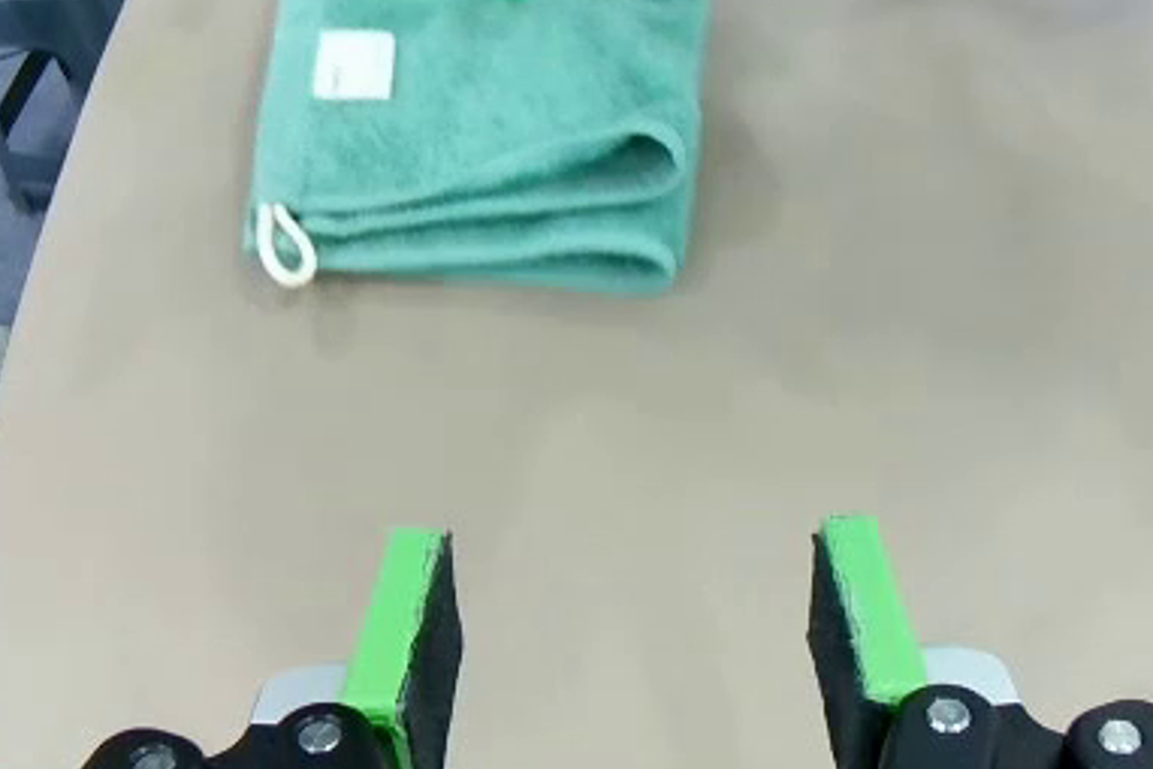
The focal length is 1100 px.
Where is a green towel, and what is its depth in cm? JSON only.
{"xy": [526, 140], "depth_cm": 41.4}
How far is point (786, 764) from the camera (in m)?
0.315
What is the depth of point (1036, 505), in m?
0.367
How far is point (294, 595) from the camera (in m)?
0.338
